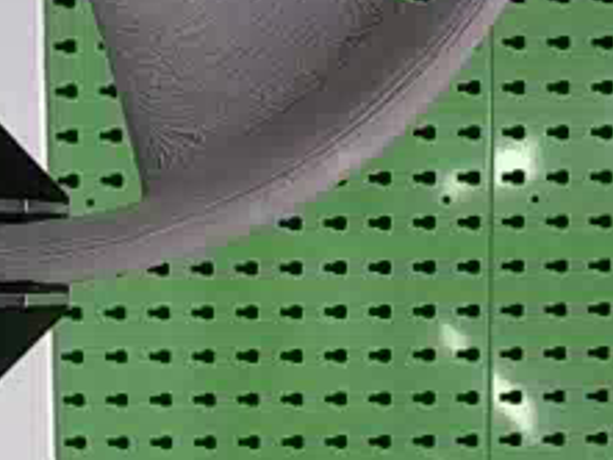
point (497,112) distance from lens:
26.5 in
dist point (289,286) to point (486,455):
11.8 in
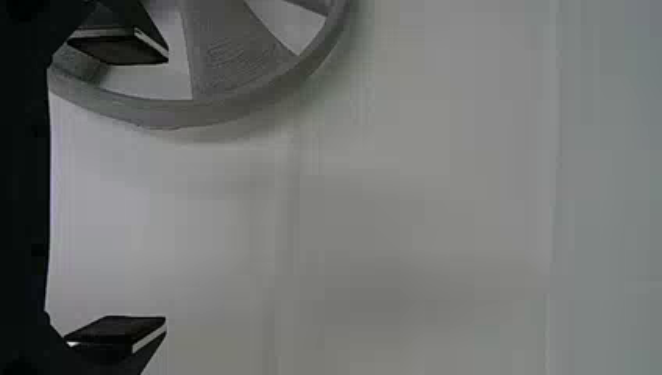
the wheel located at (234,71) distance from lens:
10.6 in
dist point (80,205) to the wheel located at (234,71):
6.3 in
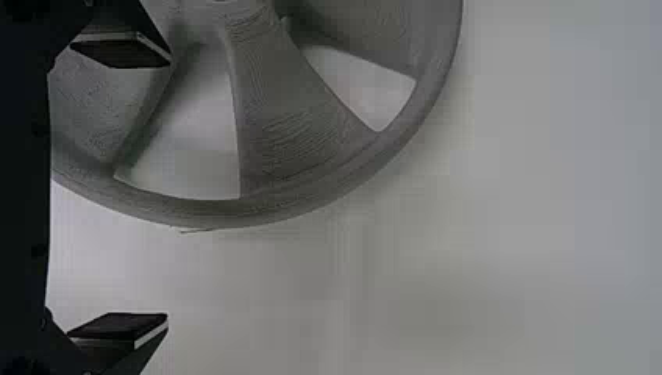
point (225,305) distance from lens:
8.6 in
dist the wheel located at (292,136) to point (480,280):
6.5 in
